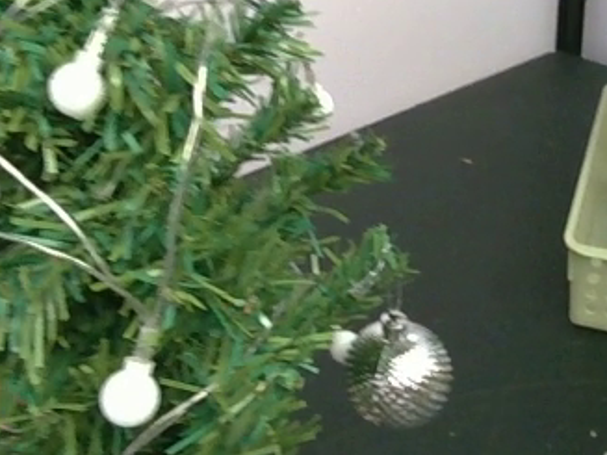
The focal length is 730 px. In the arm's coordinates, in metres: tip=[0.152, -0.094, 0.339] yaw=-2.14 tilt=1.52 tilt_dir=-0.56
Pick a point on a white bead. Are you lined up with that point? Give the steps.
White bead: at (130, 394)
Going straight down, the gripper lands: below the image
Error right in the image: about -0.057 m
Error up in the image: about 0.072 m
Image right, in the arm's axes = (cos(yaw), sin(yaw)) = (cos(-2.14), sin(-2.14)) = (-0.539, -0.842)
Image up, in the arm's axes = (-sin(yaw), cos(yaw)) = (0.842, -0.539)
Move = error right * image right + error up * image up = -0.057 * (-0.539, -0.842) + 0.072 * (0.842, -0.539) = (0.091, 0.009) m
Goal = tip + move = (0.152, -0.094) + (0.091, 0.009) = (0.243, -0.085) m
Distance to move = sqrt(0.091^2 + 0.009^2) = 0.091 m
Lined up (within 0.02 m)? 0.091 >= 0.02, so no
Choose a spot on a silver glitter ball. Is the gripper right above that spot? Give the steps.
Silver glitter ball: at (400, 366)
Going straight down, the gripper lands: below the image
Error right in the image: about 0.021 m
Error up in the image: about 0.161 m
Image right, in the arm's axes = (cos(yaw), sin(yaw)) = (cos(-2.14), sin(-2.14)) = (-0.539, -0.842)
Image up, in the arm's axes = (-sin(yaw), cos(yaw)) = (0.842, -0.539)
Move = error right * image right + error up * image up = 0.021 * (-0.539, -0.842) + 0.161 * (0.842, -0.539) = (0.124, -0.104) m
Goal = tip + move = (0.152, -0.094) + (0.124, -0.104) = (0.276, -0.198) m
Distance to move = sqrt(0.124^2 + (-0.104)^2) = 0.162 m
Lined up (within 0.02 m)? 0.162 >= 0.02, so no
